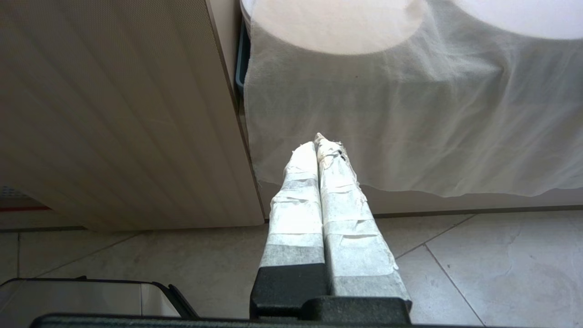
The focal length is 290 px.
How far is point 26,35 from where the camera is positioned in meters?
0.256

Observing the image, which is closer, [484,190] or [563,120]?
[563,120]

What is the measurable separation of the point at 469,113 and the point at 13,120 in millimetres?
571

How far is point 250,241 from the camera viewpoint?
704 mm

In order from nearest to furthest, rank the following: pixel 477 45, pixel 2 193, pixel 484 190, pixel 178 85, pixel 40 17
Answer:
pixel 40 17, pixel 178 85, pixel 477 45, pixel 484 190, pixel 2 193

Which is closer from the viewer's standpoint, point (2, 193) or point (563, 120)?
point (563, 120)

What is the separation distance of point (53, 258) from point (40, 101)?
1.829 feet

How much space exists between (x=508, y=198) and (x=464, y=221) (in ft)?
0.358

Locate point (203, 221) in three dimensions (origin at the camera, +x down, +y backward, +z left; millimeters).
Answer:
(124, -649, 200)

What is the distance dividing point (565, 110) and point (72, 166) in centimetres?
71.2

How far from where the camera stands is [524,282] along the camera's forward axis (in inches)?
25.19

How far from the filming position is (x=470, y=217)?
2.325 ft

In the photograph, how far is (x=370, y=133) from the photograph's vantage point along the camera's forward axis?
413mm

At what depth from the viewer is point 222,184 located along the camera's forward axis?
0.507m

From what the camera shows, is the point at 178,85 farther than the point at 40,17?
Yes

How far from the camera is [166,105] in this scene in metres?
0.340

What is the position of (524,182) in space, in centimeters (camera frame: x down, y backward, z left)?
(3.1, -52.7, -41.9)

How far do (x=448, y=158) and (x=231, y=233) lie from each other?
0.503m

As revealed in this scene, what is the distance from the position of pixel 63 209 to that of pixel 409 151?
656mm

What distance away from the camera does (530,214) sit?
0.718 metres

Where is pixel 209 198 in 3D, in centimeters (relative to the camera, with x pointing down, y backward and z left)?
(6.3, -55.5, 16.0)

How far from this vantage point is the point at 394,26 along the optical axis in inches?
14.23

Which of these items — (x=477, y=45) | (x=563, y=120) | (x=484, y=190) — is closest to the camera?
(x=477, y=45)
